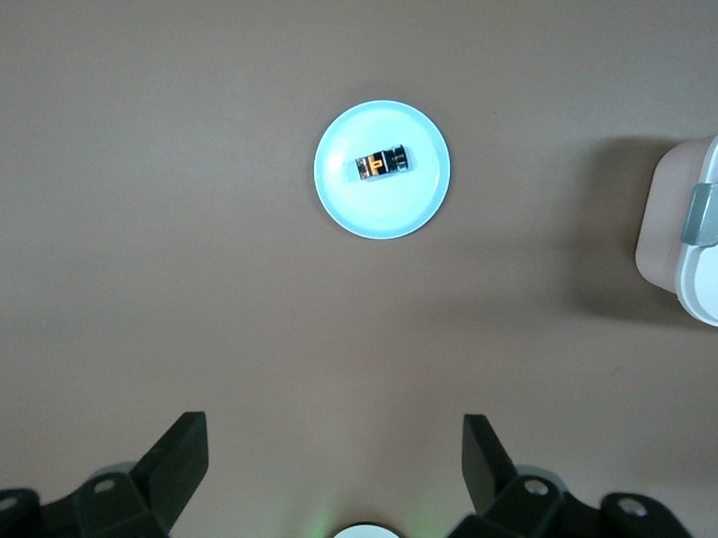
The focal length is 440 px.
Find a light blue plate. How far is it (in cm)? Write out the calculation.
Location: (387, 206)
Endpoints: (381, 101), (381, 238)
Size in pixels = 238 - 101 = 137 px
Physical size ≈ 18.4 cm
Distance = focal length * physical size / size in pixels = 440 * 18.4 / 137 = 59.1 cm
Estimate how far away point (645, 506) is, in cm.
9.5
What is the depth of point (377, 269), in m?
0.637
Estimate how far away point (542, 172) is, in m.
0.601
